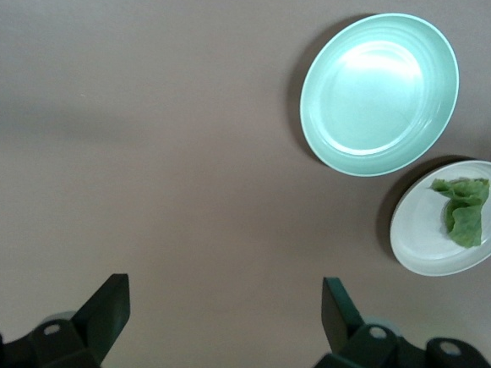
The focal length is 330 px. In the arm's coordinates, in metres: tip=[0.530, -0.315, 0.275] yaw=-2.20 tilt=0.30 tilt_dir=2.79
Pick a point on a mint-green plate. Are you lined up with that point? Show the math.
Mint-green plate: at (380, 89)
Spot straight below the gripper: (219, 137)
Offset right in the picture ~ 0.205 m
Offset up in the picture ~ 0.058 m
Picture right, in the arm's axes = (cos(yaw), sin(yaw)) = (cos(-2.20), sin(-2.20)) = (-0.589, -0.808)
Picture up, in the arm's axes = (-sin(yaw), cos(yaw)) = (0.808, -0.589)
Move = offset right * picture right + offset up * picture up = 0.205 * (-0.589, -0.808) + 0.058 * (0.808, -0.589) = (-0.074, -0.200) m
New position = tip + move = (0.530, -0.315) + (-0.074, -0.200) = (0.456, -0.515) m
Length of the move = sqrt((-0.074)**2 + (-0.200)**2) = 0.213 m
Lined up (within 0.02 m)? 0.213 >= 0.02, so no
